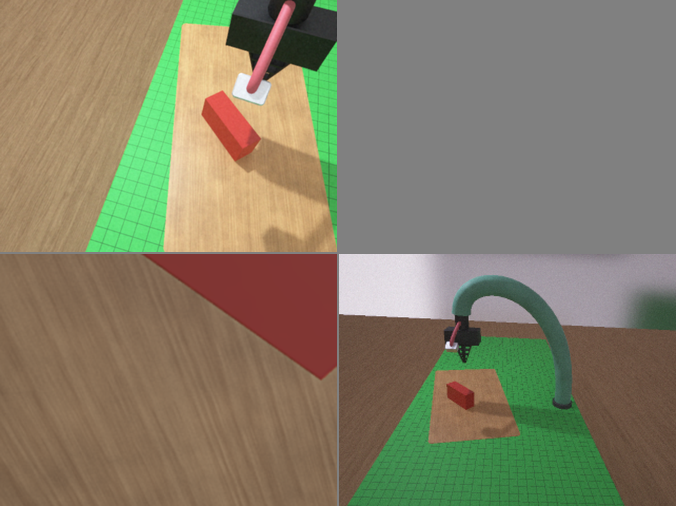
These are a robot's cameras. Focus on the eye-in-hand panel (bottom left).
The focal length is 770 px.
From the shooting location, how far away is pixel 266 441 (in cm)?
36.2

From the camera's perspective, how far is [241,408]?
1.151ft

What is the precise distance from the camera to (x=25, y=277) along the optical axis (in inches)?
12.40

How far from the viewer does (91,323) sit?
32.7 cm

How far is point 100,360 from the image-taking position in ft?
1.109

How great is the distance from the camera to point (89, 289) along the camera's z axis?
12.49 inches

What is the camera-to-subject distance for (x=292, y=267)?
22.9cm

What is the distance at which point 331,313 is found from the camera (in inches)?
9.35
